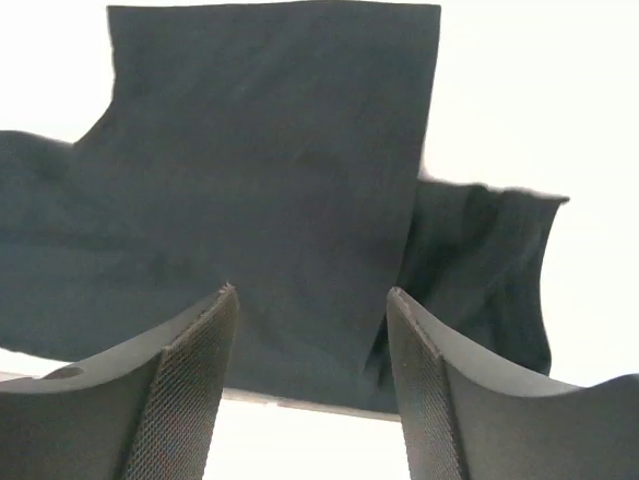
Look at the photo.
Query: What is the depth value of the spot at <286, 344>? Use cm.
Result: 32.4 cm
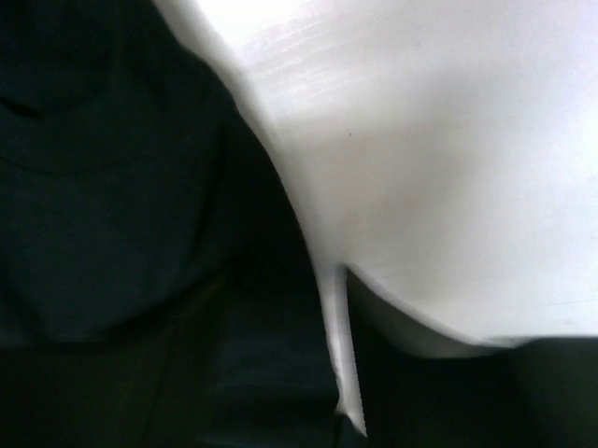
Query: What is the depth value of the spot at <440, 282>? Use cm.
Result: 14.8 cm
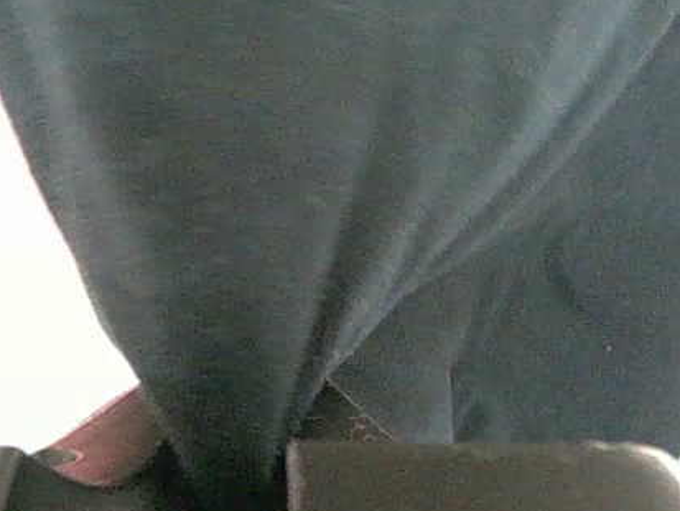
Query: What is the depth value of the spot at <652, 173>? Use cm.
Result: 24.9 cm
